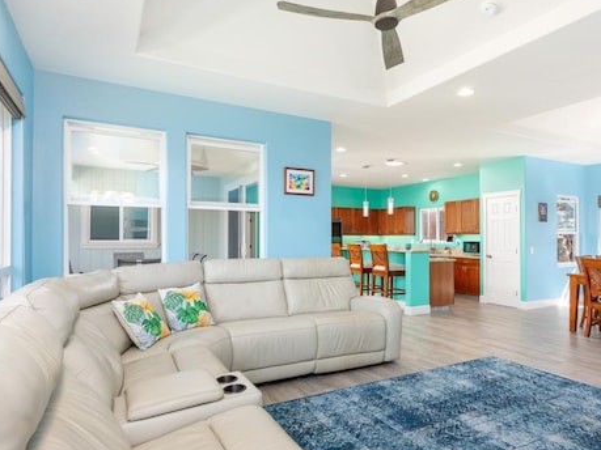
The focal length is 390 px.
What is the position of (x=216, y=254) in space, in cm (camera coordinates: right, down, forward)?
(-95, 35, 457)

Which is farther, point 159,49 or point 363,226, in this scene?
point 363,226

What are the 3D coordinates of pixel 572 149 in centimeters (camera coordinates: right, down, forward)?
(440, -121, 603)

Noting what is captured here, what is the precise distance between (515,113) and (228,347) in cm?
399

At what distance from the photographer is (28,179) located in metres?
3.46

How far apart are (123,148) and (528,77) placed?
3.93 metres

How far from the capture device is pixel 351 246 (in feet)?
23.5

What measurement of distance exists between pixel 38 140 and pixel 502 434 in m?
4.28

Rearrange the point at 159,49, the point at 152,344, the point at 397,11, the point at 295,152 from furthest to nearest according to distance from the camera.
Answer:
the point at 295,152, the point at 159,49, the point at 152,344, the point at 397,11

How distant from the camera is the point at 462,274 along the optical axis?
309 inches

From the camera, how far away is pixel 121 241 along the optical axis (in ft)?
14.2

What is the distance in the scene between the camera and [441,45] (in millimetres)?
3400

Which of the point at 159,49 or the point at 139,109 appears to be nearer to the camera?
the point at 159,49

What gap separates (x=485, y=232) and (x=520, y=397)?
4974mm

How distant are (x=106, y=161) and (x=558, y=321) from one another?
20.1ft

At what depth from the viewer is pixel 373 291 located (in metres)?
6.78

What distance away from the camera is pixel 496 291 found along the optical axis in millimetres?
6928

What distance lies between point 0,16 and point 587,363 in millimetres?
5336

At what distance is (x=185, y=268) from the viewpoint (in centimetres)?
356

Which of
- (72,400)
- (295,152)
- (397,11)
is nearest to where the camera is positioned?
(72,400)

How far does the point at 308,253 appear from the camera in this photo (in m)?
4.73

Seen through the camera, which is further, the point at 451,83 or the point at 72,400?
the point at 451,83

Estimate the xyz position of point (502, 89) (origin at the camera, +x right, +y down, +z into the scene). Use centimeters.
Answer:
(195, -130, 368)
